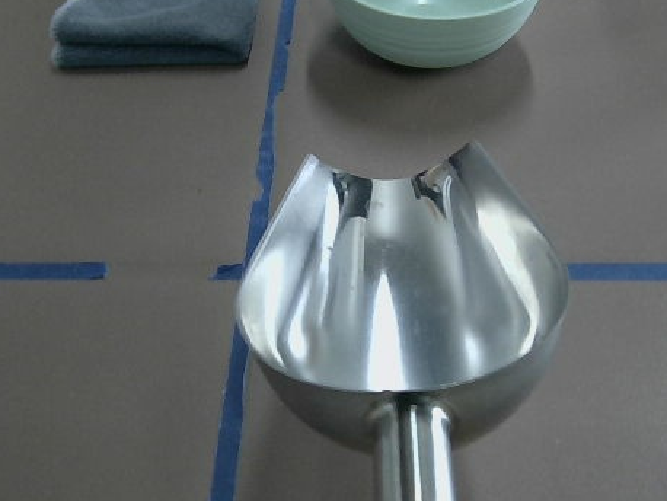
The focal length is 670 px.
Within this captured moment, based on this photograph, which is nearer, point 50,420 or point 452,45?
point 50,420

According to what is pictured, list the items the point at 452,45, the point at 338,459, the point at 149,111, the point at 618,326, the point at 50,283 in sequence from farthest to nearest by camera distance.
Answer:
the point at 149,111
the point at 452,45
the point at 50,283
the point at 618,326
the point at 338,459

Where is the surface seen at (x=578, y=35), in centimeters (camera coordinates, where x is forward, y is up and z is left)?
(42.8, 13.7, -15.7)

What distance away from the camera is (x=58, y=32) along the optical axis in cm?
42.1

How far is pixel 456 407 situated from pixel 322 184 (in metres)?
0.115

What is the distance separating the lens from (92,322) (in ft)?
1.045

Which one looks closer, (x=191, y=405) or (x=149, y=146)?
(x=191, y=405)

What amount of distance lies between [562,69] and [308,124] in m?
0.161

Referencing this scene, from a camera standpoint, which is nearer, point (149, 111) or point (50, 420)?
point (50, 420)

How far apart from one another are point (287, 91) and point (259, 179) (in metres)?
0.072

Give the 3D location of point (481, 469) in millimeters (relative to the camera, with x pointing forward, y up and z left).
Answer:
(268, -89, -60)

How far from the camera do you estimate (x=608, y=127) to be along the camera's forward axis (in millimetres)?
379

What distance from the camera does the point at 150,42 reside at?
419 mm

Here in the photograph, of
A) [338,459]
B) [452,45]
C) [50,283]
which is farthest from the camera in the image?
[452,45]

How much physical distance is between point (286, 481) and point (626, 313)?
0.172 metres

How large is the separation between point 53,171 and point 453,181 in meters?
0.240

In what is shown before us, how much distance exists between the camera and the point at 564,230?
33.7cm

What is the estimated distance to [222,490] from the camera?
269mm

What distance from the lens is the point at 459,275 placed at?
0.216 meters

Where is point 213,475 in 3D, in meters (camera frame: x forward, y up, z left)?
(0.273, -0.091, 0.049)

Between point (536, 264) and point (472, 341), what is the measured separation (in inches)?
1.46

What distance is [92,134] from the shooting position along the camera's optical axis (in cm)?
39.3

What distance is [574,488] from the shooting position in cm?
26.2
